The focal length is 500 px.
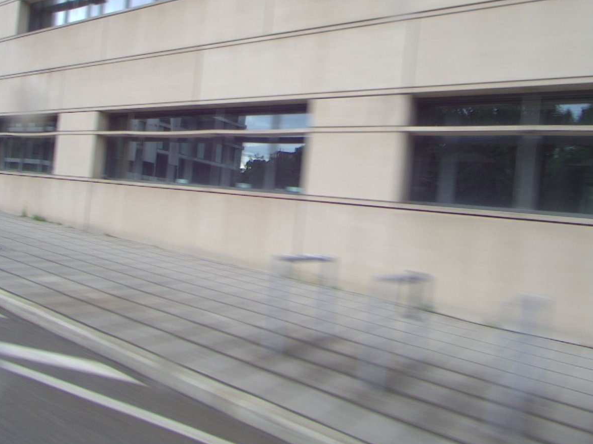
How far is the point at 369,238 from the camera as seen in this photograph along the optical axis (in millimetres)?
8400

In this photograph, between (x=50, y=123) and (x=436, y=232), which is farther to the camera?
(x=50, y=123)

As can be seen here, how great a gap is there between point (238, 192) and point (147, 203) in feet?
9.07

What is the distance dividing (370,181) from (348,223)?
784mm

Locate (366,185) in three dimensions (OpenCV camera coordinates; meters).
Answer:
(1.16, -0.59, 8.45)

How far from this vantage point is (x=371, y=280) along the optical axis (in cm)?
834

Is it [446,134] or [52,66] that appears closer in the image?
[446,134]

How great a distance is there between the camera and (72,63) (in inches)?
529

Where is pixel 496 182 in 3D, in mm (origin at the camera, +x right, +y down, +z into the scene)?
(3090, -594, 7938)

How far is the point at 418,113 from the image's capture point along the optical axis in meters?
8.53

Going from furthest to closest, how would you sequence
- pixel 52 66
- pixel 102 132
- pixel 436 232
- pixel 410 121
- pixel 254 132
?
1. pixel 52 66
2. pixel 102 132
3. pixel 254 132
4. pixel 410 121
5. pixel 436 232

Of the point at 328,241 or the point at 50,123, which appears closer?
the point at 328,241

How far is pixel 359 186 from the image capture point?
8.52 metres

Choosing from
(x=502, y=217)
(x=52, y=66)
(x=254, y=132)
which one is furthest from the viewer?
(x=52, y=66)

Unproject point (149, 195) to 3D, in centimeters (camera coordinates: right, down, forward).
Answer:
(-345, -60, 1145)

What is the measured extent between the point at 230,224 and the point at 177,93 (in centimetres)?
327

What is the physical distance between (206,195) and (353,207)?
11.3 ft

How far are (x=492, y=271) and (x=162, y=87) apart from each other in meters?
8.05

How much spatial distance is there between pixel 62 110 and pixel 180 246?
20.0 feet

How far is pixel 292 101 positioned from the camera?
9.52 metres

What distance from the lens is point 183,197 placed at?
35.5 ft

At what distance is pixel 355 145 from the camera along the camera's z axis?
28.2ft

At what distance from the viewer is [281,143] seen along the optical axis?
10478mm
